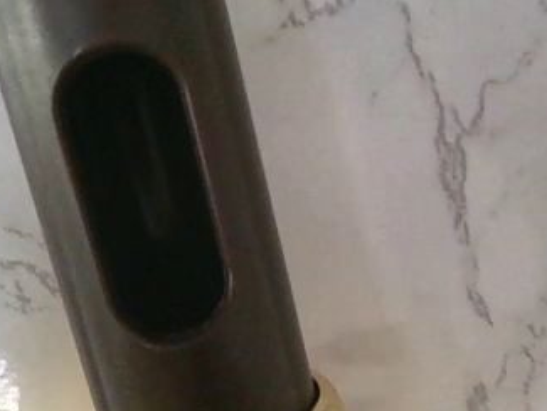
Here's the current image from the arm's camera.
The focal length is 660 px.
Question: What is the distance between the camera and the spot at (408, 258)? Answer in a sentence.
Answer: The spot at (408, 258) sits about 9.5 cm away.

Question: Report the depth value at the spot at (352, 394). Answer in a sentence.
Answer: Its depth is about 9.9 cm.

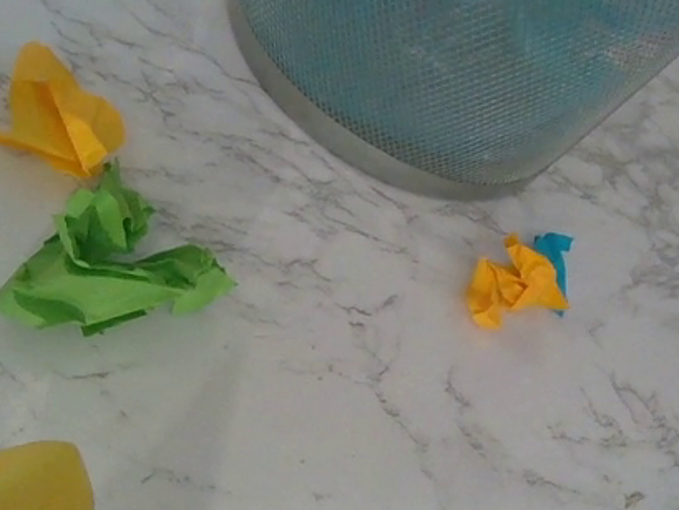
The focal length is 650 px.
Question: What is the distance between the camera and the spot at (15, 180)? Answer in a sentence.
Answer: The spot at (15, 180) sits about 25.6 cm away.

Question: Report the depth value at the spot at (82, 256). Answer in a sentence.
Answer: Its depth is about 21.5 cm.

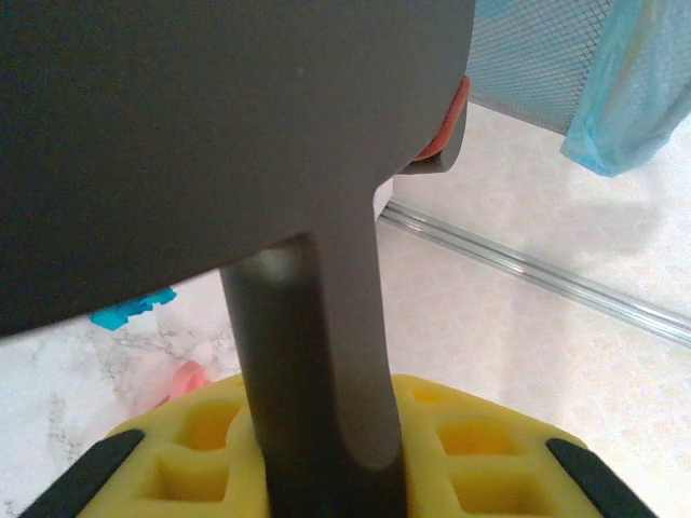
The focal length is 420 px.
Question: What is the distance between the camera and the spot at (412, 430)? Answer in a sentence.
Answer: The spot at (412, 430) sits about 7.0 cm away.

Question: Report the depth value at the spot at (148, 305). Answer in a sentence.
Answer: Its depth is about 29.6 cm.

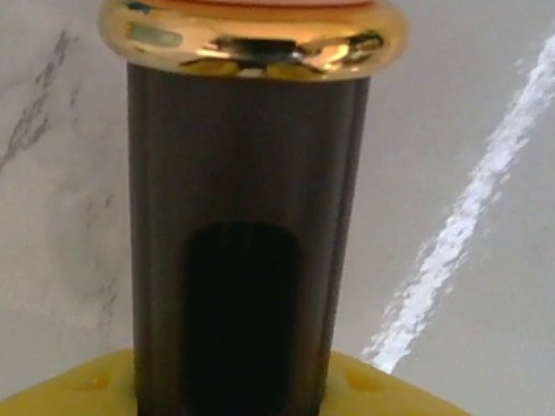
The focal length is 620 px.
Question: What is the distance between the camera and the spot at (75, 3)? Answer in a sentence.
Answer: The spot at (75, 3) sits about 9.2 cm away.

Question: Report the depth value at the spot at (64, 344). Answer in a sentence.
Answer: Its depth is about 11.3 cm.

